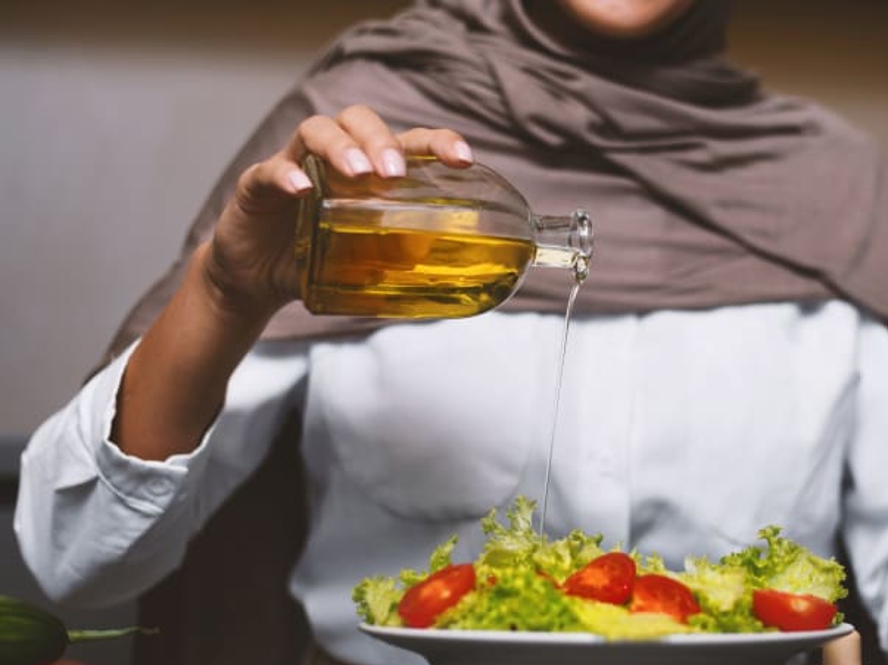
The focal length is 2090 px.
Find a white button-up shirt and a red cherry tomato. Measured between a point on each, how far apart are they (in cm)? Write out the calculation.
White button-up shirt: at (486, 442), depth ≈ 144.3 cm
Red cherry tomato: at (791, 611), depth ≈ 102.8 cm
Difference in the image plane ≈ 17.7 cm
Depth difference = 144.3 − 102.8 = 41.5 cm
Total distance = √(difference in the image plane² + depth difference²) = √(17.7² + 41.5²) = 45.1 cm
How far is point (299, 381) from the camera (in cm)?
148.3
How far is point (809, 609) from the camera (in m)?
1.030
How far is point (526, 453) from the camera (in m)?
1.446
